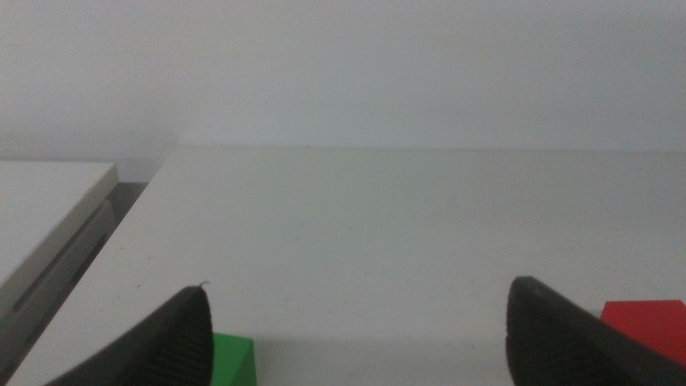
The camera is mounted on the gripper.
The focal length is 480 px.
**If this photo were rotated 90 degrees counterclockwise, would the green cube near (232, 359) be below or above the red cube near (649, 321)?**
below

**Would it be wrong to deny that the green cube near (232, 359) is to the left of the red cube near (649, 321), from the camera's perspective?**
yes

